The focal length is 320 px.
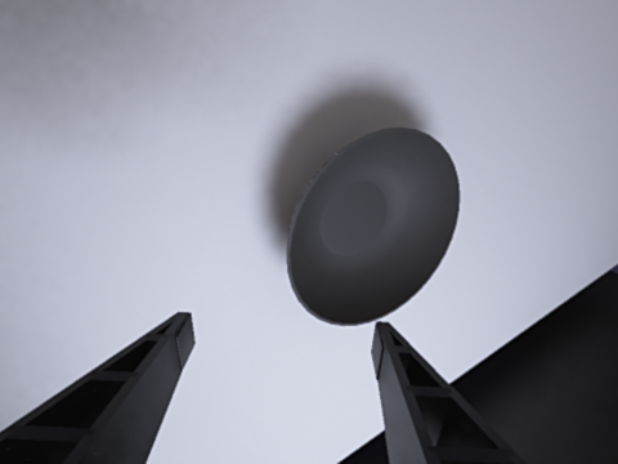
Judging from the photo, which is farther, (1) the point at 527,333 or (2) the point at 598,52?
(1) the point at 527,333

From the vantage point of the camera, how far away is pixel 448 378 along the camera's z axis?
1.802 ft

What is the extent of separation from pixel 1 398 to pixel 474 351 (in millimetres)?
605

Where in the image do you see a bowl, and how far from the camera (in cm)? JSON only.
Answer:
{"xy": [372, 226], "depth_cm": 33.6}

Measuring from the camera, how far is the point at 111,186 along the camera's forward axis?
221 mm

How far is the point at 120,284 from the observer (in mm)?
247

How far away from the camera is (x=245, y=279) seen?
296 millimetres

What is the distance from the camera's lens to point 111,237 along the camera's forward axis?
0.763 ft

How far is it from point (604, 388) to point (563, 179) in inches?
17.34

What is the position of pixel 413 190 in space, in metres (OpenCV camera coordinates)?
(0.106, -0.042, 0.326)

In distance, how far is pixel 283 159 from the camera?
26.9 cm

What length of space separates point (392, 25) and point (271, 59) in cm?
11.1

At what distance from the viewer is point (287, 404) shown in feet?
1.269

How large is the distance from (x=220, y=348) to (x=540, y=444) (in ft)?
1.976

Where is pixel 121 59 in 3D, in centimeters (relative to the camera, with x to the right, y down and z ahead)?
(-11.4, -10.5, 19.8)

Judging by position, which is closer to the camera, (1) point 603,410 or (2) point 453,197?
(2) point 453,197

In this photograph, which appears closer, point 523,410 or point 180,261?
point 180,261

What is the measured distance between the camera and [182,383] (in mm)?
307
